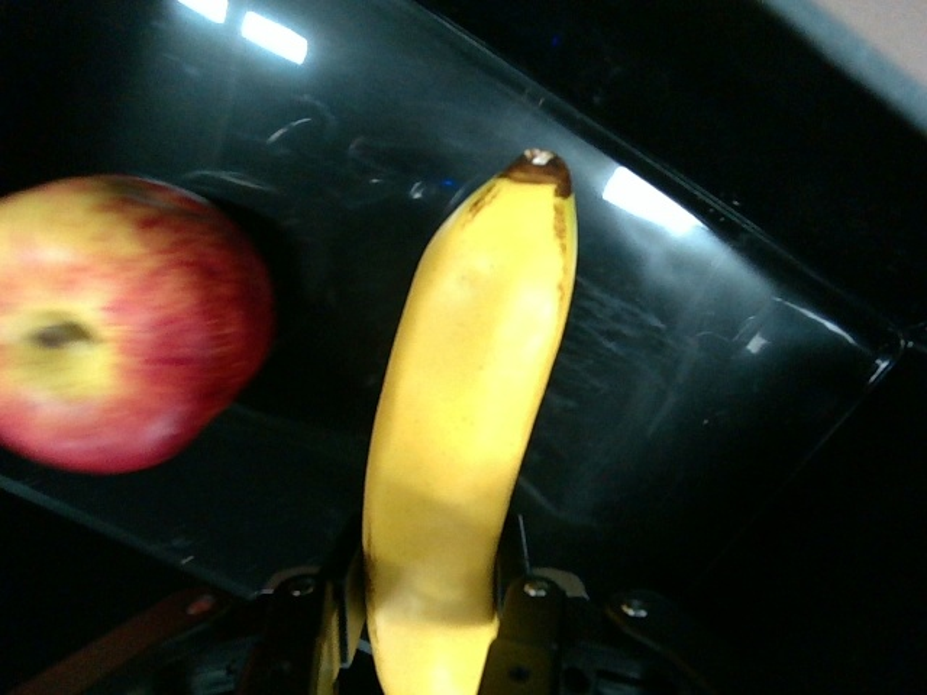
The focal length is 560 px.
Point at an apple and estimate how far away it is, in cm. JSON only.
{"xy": [136, 297], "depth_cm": 12.0}
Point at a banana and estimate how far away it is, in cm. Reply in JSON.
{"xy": [487, 303], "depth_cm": 11.3}
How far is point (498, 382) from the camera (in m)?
0.117
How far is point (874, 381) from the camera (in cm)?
19.4
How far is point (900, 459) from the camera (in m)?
0.179
